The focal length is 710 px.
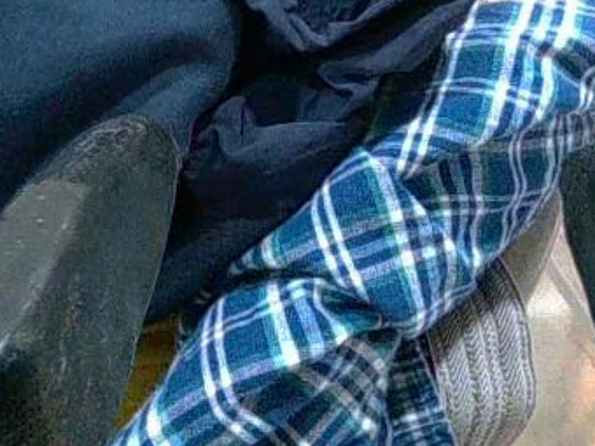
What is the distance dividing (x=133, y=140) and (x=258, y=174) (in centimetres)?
7.4

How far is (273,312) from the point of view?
0.167 metres

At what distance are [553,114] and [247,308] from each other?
0.088 meters

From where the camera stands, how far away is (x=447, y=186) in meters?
0.176

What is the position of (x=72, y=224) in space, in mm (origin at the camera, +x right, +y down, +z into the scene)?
(-22, 0, 70)

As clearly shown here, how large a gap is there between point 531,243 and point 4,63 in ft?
0.581

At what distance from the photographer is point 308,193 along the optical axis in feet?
0.565

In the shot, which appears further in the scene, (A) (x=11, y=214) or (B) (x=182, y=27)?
(B) (x=182, y=27)

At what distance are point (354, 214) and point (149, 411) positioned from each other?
2.58 inches

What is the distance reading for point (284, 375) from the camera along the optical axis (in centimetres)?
16.5

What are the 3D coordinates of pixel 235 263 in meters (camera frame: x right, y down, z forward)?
(-0.015, 0.009, 0.175)

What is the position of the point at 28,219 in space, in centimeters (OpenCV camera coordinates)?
(-2.7, 0.0, 7.1)

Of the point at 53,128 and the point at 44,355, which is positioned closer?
the point at 44,355

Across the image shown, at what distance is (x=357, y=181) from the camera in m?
0.166

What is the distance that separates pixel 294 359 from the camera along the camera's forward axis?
0.159m

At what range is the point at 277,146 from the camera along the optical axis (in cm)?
16.4

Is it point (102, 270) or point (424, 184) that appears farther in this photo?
point (424, 184)

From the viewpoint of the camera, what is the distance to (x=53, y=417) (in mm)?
66

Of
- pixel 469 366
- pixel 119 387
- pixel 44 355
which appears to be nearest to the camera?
pixel 44 355

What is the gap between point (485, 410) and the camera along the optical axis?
21.3 cm

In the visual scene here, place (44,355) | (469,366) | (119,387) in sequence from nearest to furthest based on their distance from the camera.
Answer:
(44,355), (119,387), (469,366)

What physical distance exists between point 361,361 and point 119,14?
0.099m

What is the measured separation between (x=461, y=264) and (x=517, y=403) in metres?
0.067
